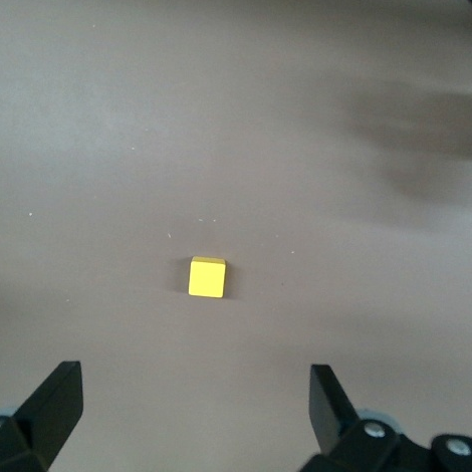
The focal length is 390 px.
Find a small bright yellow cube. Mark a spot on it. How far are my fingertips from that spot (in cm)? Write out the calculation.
Where the fingertips would meet: pixel (199, 374), depth ~ 16.4 cm
Small bright yellow cube: pixel (206, 270), depth ~ 55.9 cm
Forward = object depth - fingertip depth = 55.9 - 16.4 = 39.5 cm
Right of the fingertips ~ -1.7 cm
Down from the fingertips ~ -0.5 cm
Straight-line distance = sqrt(forward**2 + right**2 + down**2) = sqrt(39.5**2 + (-1.7)**2 + (-0.5)**2) = 39.5 cm
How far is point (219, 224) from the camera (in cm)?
60.3
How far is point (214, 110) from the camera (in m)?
0.587
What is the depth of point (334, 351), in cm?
61.8
